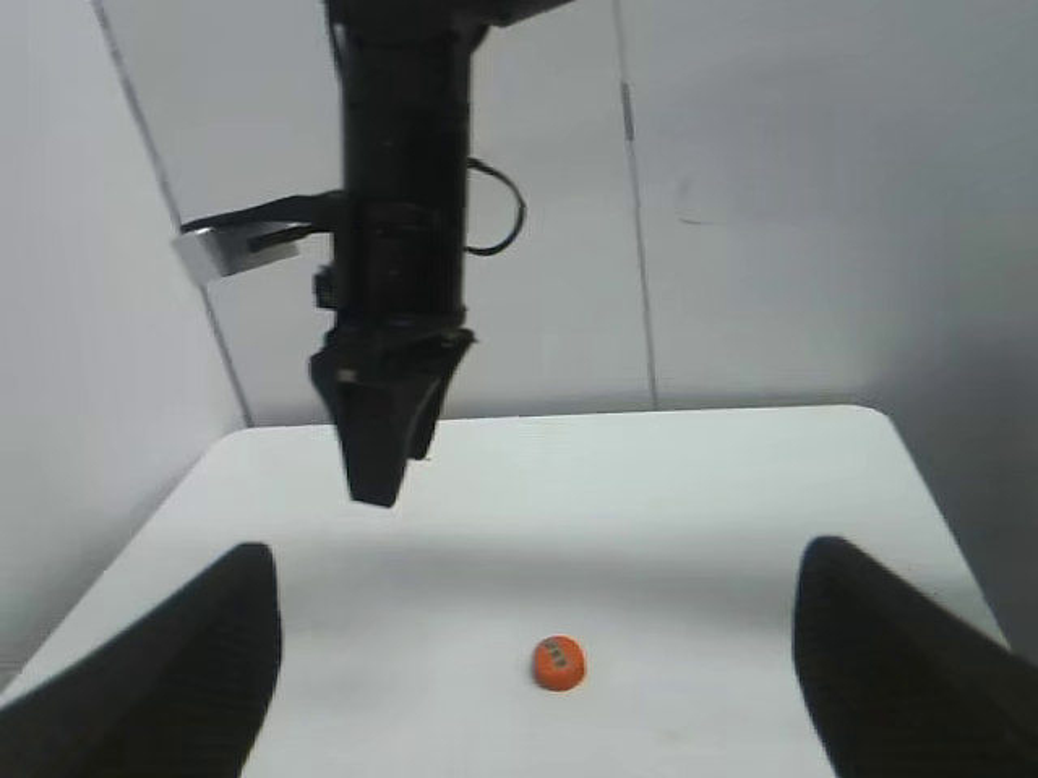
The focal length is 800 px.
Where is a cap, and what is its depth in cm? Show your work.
Position in the image: (555, 662)
Edges: (558, 636), (558, 691)
Span in pixels = 691 - 636 = 55 px
Actual span ≈ 3.2 cm
Depth = focal length * actual span / span in pixels = 800 * 3.2 / 55 = 46.5 cm
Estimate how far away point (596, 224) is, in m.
0.680
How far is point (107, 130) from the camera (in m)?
0.668
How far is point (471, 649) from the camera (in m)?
0.494
